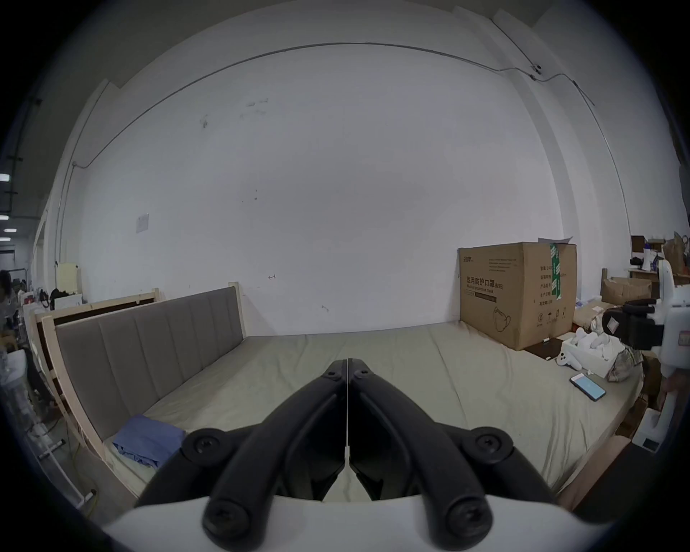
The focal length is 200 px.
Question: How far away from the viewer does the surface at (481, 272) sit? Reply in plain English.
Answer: 1.03m, roughly.

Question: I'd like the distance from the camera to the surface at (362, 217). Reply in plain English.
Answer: Roughly 1.27m.

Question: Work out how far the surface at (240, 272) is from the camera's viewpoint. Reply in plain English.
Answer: 1.29m.

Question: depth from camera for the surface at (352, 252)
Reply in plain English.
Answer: It's 1.29m away.

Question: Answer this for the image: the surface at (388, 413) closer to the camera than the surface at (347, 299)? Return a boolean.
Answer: true

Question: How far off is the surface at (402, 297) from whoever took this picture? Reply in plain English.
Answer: About 1.30m.

